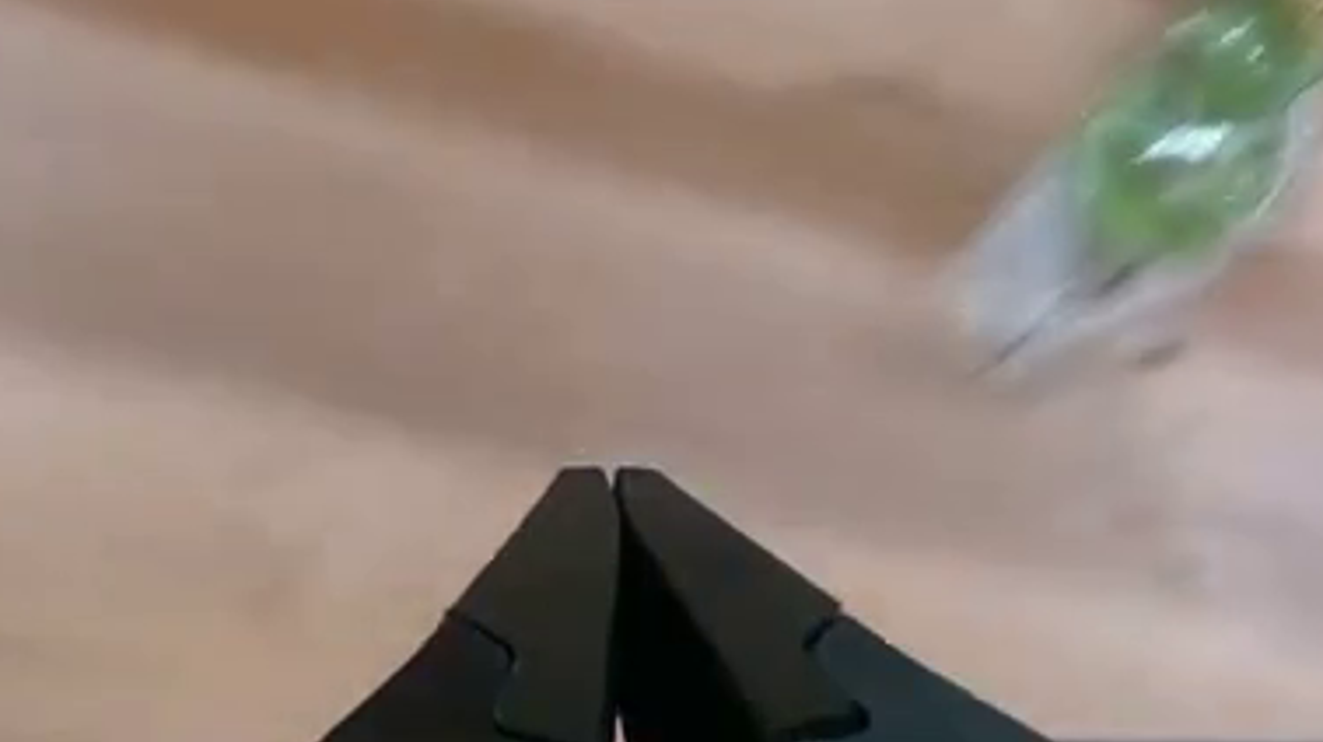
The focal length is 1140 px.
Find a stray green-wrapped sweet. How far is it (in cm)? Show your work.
Position in the image: (1181, 145)
Edges: (1092, 242), (1310, 24)
Apparent span = sqrt((1310 - 1092)**2 + (242 - 24)**2) = 308 px
Physical span ~ 4.4 cm
Distance from the camera = focal length * physical span / apparent span = 1140 * 4.4 / 308 = 16.3 cm
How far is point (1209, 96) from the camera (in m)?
0.162
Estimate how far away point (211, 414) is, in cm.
15.3
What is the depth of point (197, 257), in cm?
14.8
